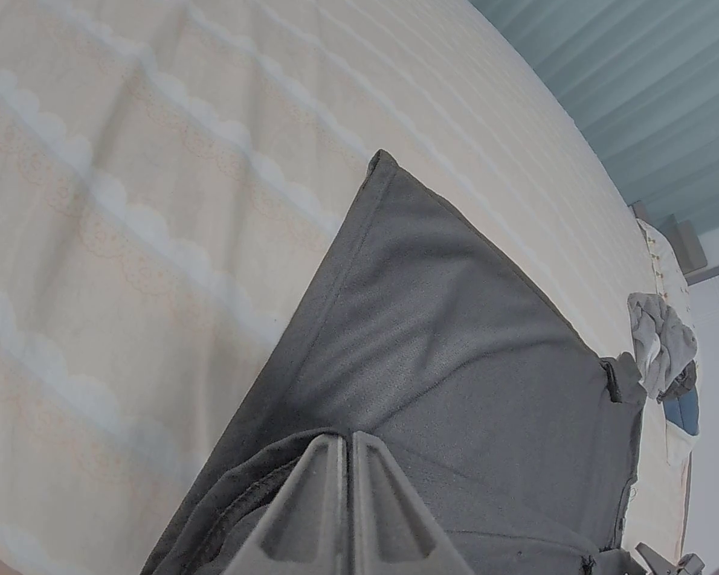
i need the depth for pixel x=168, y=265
5.2 in
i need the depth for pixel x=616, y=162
49.7 in
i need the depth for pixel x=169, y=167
5.6 in
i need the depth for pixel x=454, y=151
11.9 in
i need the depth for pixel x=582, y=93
43.9 in
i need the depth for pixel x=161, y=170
5.5 in
